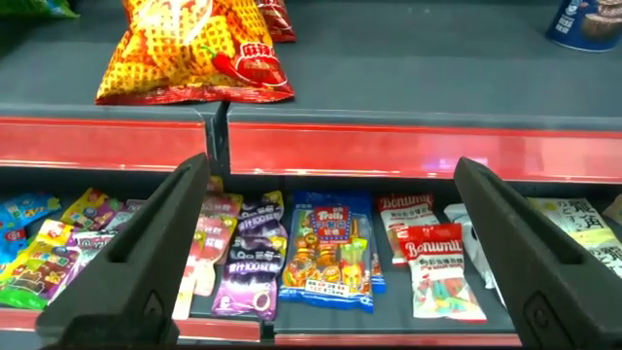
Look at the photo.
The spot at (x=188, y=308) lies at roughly 0.480 meters from the camera.
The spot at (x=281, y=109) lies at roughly 0.221 meters from the camera.
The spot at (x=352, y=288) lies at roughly 0.476 meters from the camera.
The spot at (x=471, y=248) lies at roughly 0.533 meters from the camera.
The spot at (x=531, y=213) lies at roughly 0.092 meters from the camera.
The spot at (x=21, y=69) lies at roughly 0.265 meters from the camera.
